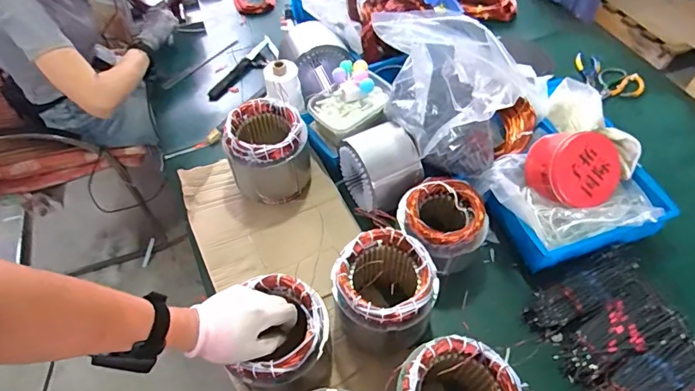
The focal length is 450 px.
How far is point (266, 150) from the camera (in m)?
0.815
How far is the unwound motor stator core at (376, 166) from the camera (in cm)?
83.2
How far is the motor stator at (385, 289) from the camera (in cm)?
70.6
